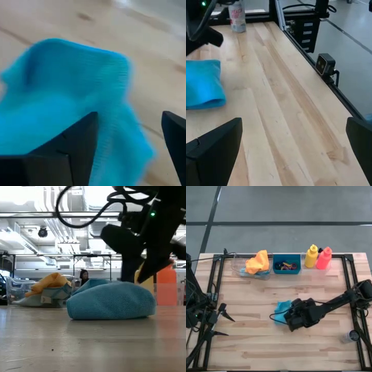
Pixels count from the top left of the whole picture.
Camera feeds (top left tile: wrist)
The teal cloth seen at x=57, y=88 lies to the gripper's left.
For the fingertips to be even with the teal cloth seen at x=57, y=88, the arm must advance 1.7 inches.
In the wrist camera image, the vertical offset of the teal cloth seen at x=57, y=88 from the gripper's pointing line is 0.3 inches up.
